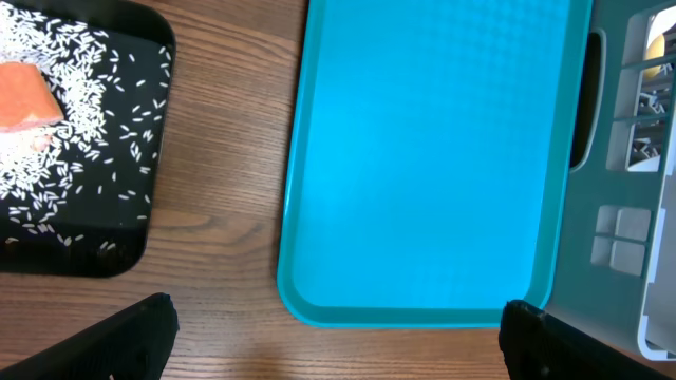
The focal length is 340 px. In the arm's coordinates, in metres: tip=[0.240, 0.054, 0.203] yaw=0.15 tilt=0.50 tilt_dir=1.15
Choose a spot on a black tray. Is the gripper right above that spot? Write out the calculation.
Black tray: pixel (99, 216)
Going straight down, the gripper lands at: (268, 219)
Error right in the picture: about -0.128 m
Error up in the picture: about 0.005 m
Picture right, in the arm's axes = (cos(yaw), sin(yaw)) = (cos(0.15), sin(0.15)) = (0.989, 0.149)
Picture up, in the arm's axes = (-sin(yaw), cos(yaw)) = (-0.149, 0.989)
Move = error right * picture right + error up * picture up = -0.128 * (0.989, 0.149) + 0.005 * (-0.149, 0.989) = (-0.127, -0.014) m
Target = tip + move = (0.240, 0.054) + (-0.127, -0.014) = (0.113, 0.040) m
Length of the move = sqrt((-0.127)^2 + (-0.014)^2) = 0.128 m
Lined up (within 0.02 m)? 0.128 >= 0.02, so no
